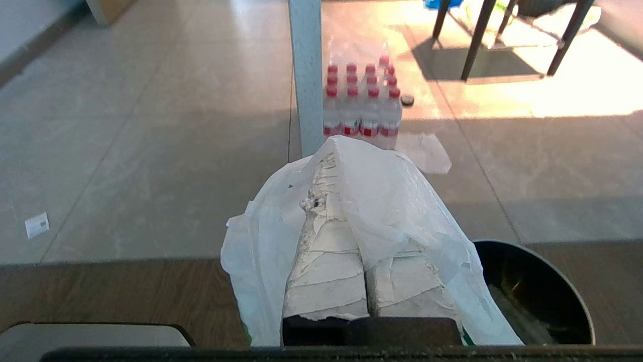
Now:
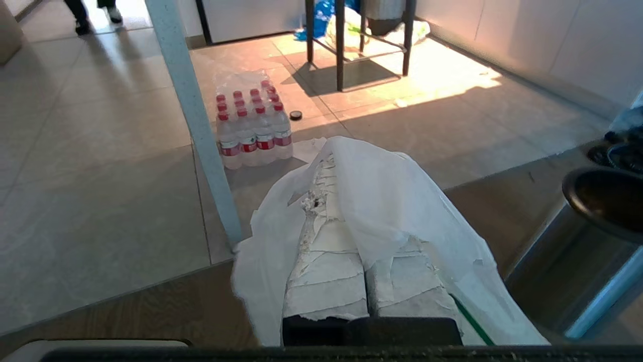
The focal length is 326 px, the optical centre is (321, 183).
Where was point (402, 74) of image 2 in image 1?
[546, 73]
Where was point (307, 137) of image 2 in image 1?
[415, 131]
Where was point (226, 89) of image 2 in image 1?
[340, 60]
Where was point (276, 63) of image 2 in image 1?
[396, 32]
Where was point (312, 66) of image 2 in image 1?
[437, 44]
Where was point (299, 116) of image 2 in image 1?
[410, 103]
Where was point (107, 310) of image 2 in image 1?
[181, 269]
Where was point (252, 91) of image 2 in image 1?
[368, 68]
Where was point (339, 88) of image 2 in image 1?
[464, 77]
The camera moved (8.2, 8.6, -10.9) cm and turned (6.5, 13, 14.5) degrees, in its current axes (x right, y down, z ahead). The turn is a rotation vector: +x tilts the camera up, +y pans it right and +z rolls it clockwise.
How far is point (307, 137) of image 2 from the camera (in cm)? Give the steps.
In image 1: (415, 131)
Lens distortion: small
With the camera's turn undone = (415, 131) rotated by (-6.5, -13, -14.5) degrees = (328, 158)
Parallax in x = 328 - 307 = 21 px
Pixels from centre = 328 - 321 = 7 px
Depth = (focal length * move right - pixels from centre * move ahead) / parallax = (326 * 8.2 - 7 * (-10.9)) / 21 = (2673.2 - (-76.3)) / 21 = 2749.5 / 21 = 130.9 cm
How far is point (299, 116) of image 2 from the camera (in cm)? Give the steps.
In image 1: (410, 103)
Lens distortion: small
With the camera's turn undone = (410, 103) rotated by (-6.5, -13, -14.5) degrees = (317, 133)
Parallax in x = 317 - 299 = 18 px
Pixels from centre = 317 - 321 = -4 px
Depth = (focal length * move right - pixels from centre * move ahead) / parallax = (326 * 8.2 - (-4) * (-10.9)) / 18 = (2673.2 - 43.6) / 18 = 2629.6 / 18 = 146.1 cm
